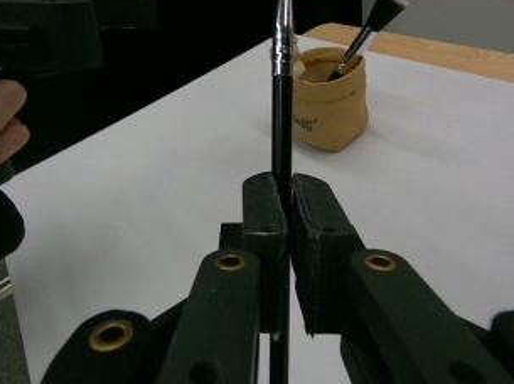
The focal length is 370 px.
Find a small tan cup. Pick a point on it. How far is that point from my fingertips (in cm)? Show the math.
Where the fingertips would meet: pixel (279, 203), depth ≈ 11.2 cm
Small tan cup: pixel (331, 115), depth ≈ 33.2 cm
Ahead = object depth - fingertip depth = 33.2 - 11.2 = 22.0 cm
Right of the fingertips ≈ 6.4 cm
Down from the fingertips ≈ -6.7 cm
Straight-line distance = √(ahead² + right² + down²) = √(22.0² + 6.4² + (-6.7)²) = 23.9 cm
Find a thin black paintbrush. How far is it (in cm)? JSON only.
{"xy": [391, 4], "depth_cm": 29.0}
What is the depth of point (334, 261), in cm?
7.3
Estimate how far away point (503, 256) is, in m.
0.24
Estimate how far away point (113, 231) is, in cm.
35.0
